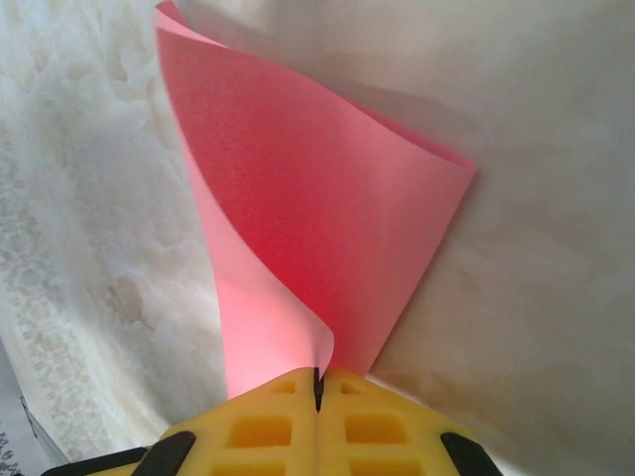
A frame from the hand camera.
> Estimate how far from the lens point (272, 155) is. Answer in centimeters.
9.9 cm.
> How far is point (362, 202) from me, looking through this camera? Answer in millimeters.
87 mm.
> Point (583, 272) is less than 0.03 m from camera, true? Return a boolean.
False
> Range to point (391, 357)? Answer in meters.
0.094 m.
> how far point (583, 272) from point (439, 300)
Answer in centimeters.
2.7 cm.
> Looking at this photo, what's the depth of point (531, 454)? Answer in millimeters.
77 mm.
